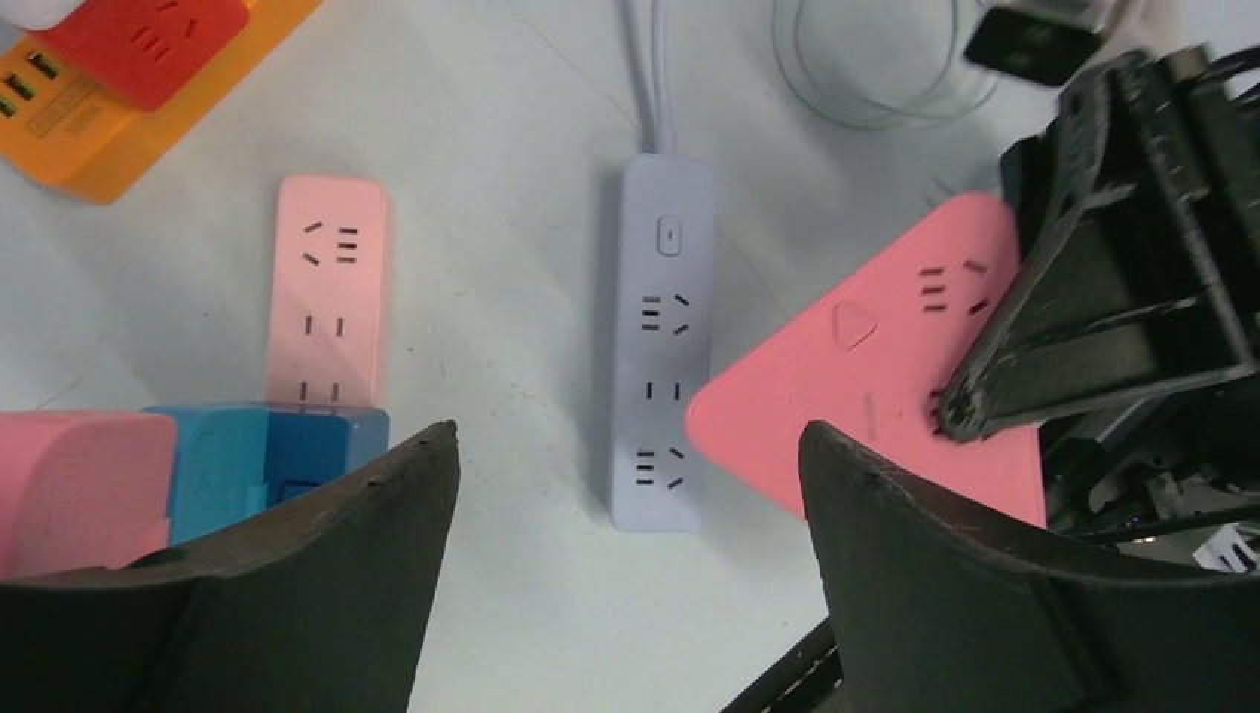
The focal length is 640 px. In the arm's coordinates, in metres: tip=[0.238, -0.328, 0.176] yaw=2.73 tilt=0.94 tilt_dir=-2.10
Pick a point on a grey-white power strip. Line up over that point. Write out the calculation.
Grey-white power strip: pixel (667, 251)
Spot straight below the gripper: (576, 417)
Offset right in the picture ≈ 0.038 m
Offset up in the picture ≈ 0.077 m
Picture right, in the arm's axes = (cos(yaw), sin(yaw)) = (cos(2.73), sin(2.73)) = (-0.916, 0.400)
Picture up, in the arm's axes = (-sin(yaw), cos(yaw)) = (-0.400, -0.916)
Move = offset right × picture right + offset up × picture up = 0.038 × (-0.916, 0.400) + 0.077 × (-0.400, -0.916) = (-0.066, -0.055) m
Target = tip + move = (0.238, -0.328) + (-0.066, -0.055) = (0.172, -0.383) m
Distance to move = √((-0.066)² + (-0.055)²) = 0.086 m
Lined up to begin with (within 0.02 m)? 0.086 ≥ 0.02, so no
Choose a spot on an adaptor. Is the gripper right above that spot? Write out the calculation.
Adaptor: pixel (80, 140)
Spot straight below the gripper: (576, 417)
Offset right in the picture ≈ -0.200 m
Offset up in the picture ≈ 0.113 m
Picture right, in the arm's axes = (cos(yaw), sin(yaw)) = (cos(2.73), sin(2.73)) = (-0.916, 0.400)
Picture up, in the arm's axes = (-sin(yaw), cos(yaw)) = (-0.400, -0.916)
Move = offset right × picture right + offset up × picture up = -0.200 × (-0.916, 0.400) + 0.113 × (-0.400, -0.916) = (0.138, -0.184) m
Target = tip + move = (0.238, -0.328) + (0.138, -0.184) = (0.376, -0.512) m
Distance to move = √(0.138² + (-0.184)²) = 0.230 m
Lined up (within 0.02 m)? 0.230 ≥ 0.02, so no
